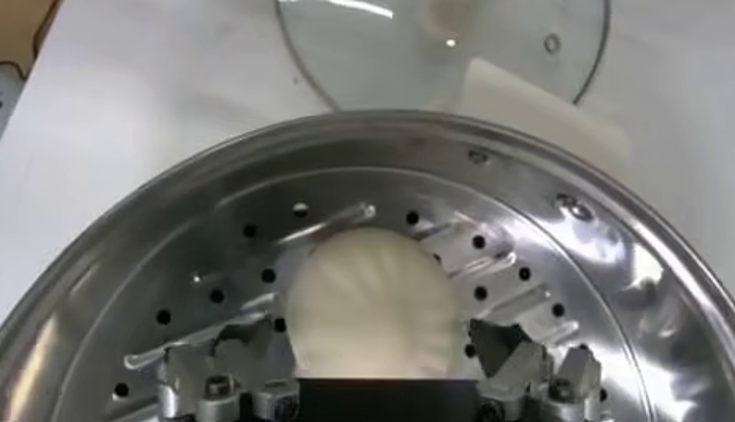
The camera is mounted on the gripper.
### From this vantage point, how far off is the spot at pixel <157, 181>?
I'd estimate 16.8 centimetres.

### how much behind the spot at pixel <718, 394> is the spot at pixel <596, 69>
Around 24.5 centimetres deeper.

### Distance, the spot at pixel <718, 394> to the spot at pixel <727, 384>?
About 0.7 centimetres, straight-line.

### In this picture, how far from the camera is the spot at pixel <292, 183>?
About 24.1 centimetres.

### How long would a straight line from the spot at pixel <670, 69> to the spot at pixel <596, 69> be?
7.2 centimetres

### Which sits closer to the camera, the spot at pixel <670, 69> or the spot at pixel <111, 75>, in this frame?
Should be the spot at pixel <111, 75>.

